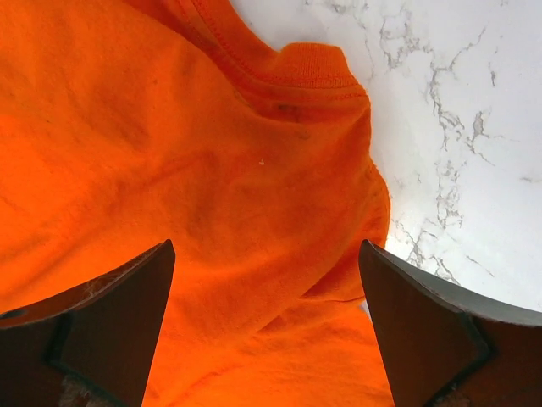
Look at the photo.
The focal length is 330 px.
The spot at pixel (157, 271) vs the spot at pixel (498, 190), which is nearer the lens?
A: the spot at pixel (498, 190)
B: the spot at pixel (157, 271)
B
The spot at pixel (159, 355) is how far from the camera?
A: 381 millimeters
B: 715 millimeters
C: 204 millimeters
C
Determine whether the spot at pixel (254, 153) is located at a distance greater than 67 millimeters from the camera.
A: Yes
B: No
A
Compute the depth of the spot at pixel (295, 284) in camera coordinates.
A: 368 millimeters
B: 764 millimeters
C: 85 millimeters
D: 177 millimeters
D
